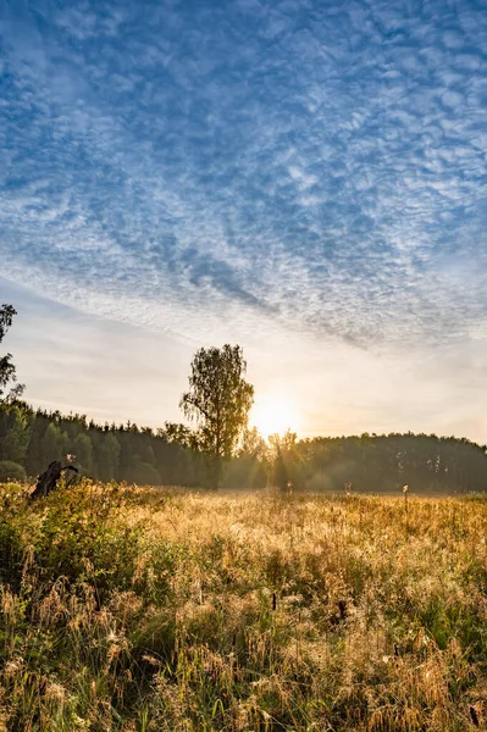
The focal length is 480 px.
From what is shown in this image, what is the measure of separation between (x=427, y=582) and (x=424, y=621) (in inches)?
20.1

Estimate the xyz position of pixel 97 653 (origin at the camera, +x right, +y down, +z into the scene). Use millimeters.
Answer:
(-1175, 2306, 3811)

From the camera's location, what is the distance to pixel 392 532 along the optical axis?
309 inches

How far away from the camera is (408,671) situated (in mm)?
3201

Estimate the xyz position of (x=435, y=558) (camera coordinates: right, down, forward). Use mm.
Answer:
(2461, 2469, 6102)

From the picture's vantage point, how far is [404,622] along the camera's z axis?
4.33 m

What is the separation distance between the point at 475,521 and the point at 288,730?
7.90m

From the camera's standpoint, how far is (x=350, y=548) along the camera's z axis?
256 inches

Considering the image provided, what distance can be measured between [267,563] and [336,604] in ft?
4.68

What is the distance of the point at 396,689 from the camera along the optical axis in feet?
10.6

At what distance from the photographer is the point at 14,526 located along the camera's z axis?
551cm

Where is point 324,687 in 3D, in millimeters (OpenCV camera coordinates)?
(559, 2232, 3297)

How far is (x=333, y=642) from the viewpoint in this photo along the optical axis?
4.02m

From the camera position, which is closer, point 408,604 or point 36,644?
point 36,644

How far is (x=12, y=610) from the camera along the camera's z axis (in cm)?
398

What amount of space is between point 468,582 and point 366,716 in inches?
123

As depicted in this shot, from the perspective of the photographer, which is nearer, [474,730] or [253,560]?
[474,730]

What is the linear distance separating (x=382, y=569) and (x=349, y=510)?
5624 mm

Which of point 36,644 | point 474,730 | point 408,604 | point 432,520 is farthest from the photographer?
point 432,520

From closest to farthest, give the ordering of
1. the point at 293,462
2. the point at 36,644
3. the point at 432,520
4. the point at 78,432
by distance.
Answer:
the point at 36,644 < the point at 432,520 < the point at 293,462 < the point at 78,432

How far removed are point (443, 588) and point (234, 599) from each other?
222cm

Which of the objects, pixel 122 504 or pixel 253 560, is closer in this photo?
pixel 253 560

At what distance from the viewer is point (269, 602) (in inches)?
189
